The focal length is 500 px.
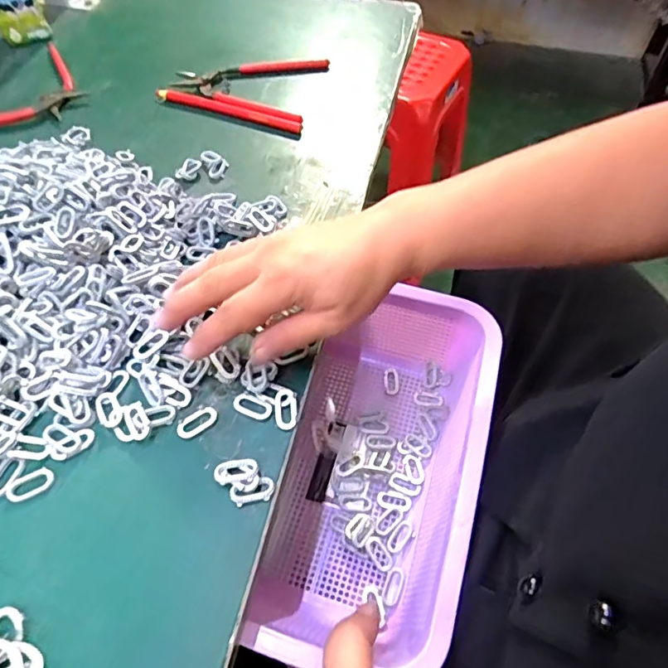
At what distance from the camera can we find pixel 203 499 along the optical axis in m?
0.28

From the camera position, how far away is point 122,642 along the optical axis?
246 millimetres

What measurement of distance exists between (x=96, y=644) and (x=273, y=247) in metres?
0.22

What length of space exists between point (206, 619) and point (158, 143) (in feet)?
1.31

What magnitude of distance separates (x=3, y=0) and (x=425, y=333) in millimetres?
563

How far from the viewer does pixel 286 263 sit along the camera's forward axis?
10.73 inches

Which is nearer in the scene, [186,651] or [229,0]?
[186,651]

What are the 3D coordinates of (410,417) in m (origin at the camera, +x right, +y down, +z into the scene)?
(0.063, 0.069, 0.413)

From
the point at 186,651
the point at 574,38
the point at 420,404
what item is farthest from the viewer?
the point at 574,38

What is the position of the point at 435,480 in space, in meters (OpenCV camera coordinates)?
(0.077, 0.111, 0.379)

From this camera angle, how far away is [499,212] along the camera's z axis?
0.962 ft

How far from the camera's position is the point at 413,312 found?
1.341 feet

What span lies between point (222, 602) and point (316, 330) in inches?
5.91

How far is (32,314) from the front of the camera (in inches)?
12.44

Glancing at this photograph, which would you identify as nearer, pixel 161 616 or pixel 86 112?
pixel 161 616

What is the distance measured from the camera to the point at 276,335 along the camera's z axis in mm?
288

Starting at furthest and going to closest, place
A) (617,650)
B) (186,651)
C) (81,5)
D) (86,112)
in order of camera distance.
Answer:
(81,5)
(86,112)
(186,651)
(617,650)

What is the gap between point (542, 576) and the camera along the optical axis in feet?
0.64

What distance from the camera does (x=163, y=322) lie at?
29.4 centimetres

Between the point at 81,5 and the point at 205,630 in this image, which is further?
the point at 81,5

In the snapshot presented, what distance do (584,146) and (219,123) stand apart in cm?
32.8

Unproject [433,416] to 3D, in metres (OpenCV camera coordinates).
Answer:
(0.082, 0.068, 0.411)

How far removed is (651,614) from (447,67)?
112.3cm
